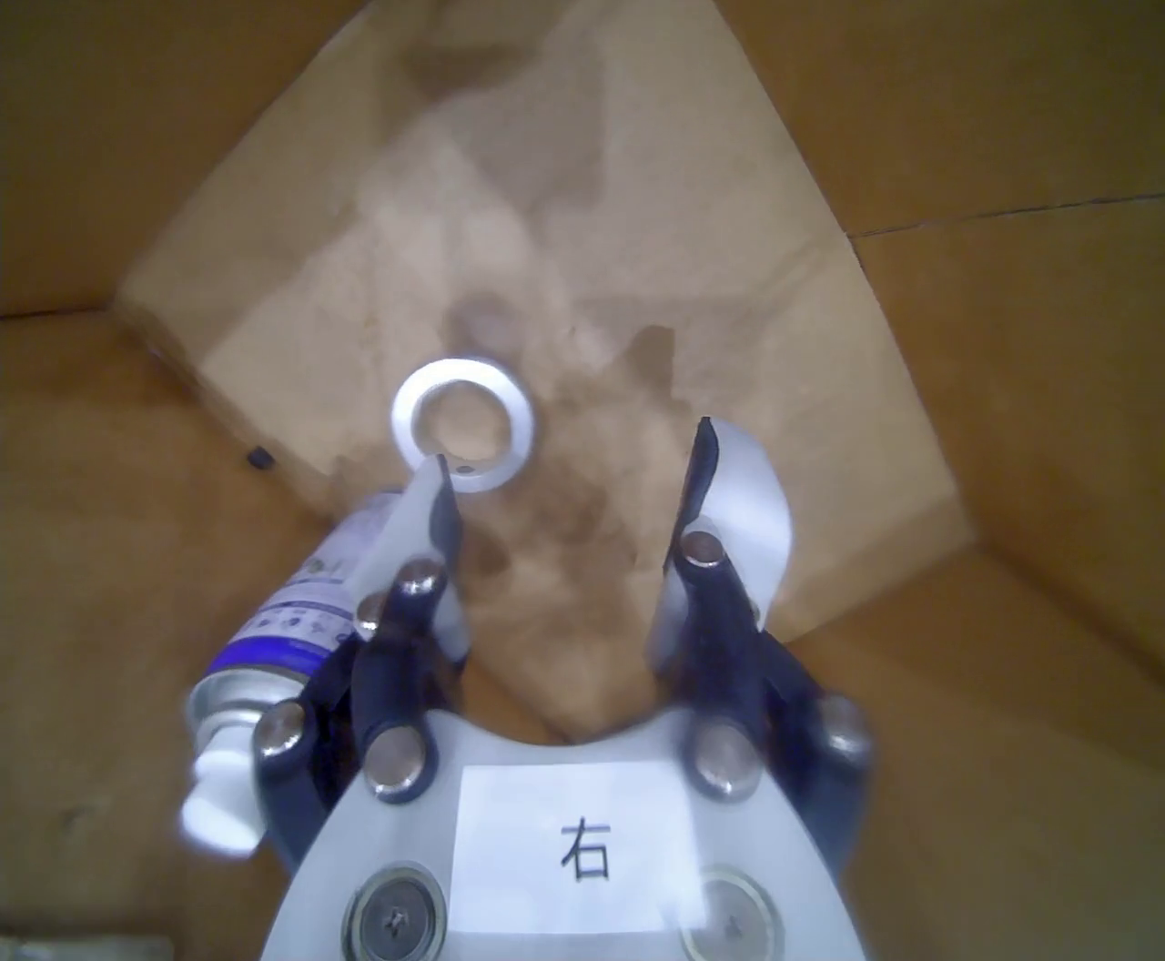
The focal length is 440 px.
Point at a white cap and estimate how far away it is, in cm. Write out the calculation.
Pixel: (220, 812)
Edges: (213, 736), (226, 854)
Span in pixels = sqrt((226 - 213)^2 + (854 - 736)^2) = 119 px
Physical span: about 2.4 cm
Distance = focal length * physical span / span in pixels = 440 * 2.4 / 119 = 8.9 cm
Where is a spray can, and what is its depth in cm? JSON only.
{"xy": [265, 665], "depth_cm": 10.0}
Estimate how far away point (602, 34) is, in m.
0.120
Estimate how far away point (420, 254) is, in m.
0.144
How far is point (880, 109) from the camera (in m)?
0.093
